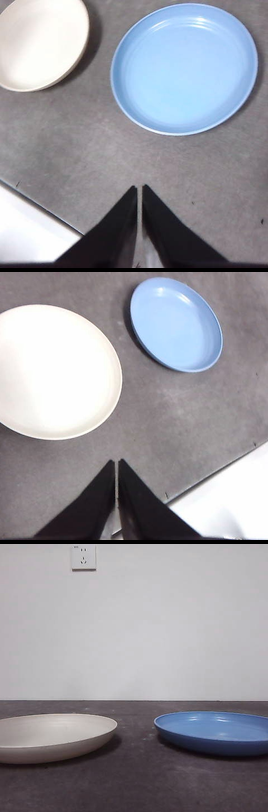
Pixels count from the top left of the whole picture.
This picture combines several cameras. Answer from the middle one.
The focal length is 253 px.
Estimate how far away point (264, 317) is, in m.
0.634
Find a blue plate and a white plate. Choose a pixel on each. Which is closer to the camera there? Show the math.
Blue plate: pixel (176, 324), depth: about 50.0 cm
White plate: pixel (45, 372), depth: about 36.9 cm
Depths: 36.9 < 50.0
Closer to the camera: white plate
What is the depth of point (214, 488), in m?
0.416
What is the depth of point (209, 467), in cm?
42.6
